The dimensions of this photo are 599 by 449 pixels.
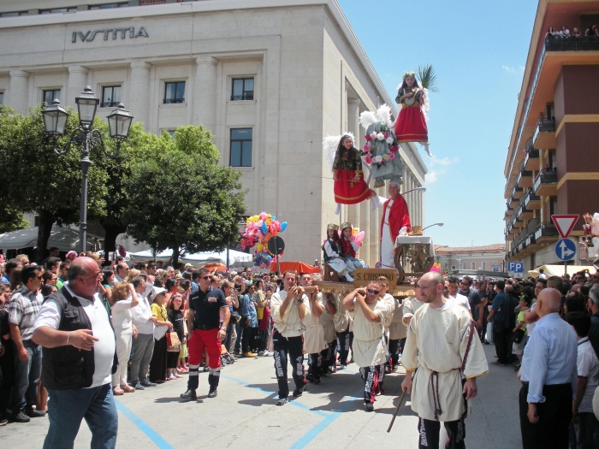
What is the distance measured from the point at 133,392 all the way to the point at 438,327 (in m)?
6.37

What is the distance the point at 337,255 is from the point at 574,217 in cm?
501

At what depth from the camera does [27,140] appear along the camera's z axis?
22266mm

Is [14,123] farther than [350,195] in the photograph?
Yes

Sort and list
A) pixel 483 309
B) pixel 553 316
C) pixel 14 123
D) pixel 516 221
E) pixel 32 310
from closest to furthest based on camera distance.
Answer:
1. pixel 553 316
2. pixel 32 310
3. pixel 483 309
4. pixel 14 123
5. pixel 516 221

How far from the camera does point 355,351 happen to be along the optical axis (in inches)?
354

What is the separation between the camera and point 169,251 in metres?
29.5

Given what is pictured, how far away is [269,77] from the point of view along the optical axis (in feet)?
119

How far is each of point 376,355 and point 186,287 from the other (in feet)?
17.1

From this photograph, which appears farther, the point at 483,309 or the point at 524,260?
the point at 524,260

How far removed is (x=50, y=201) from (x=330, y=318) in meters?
15.3

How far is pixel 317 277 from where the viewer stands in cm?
1203

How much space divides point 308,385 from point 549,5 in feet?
79.2

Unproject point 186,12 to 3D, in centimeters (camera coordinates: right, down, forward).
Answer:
(-732, -1381, 3769)

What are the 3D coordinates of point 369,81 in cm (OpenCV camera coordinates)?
(585, -1198, 4856)

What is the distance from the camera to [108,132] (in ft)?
87.8

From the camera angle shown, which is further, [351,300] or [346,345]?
[346,345]

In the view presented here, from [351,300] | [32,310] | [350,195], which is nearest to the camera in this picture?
[32,310]

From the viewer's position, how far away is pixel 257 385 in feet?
34.1

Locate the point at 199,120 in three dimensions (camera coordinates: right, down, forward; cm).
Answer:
(-637, -668, 3703)

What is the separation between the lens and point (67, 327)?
15.1 ft

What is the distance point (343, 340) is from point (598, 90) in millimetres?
20873

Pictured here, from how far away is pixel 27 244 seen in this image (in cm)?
2416
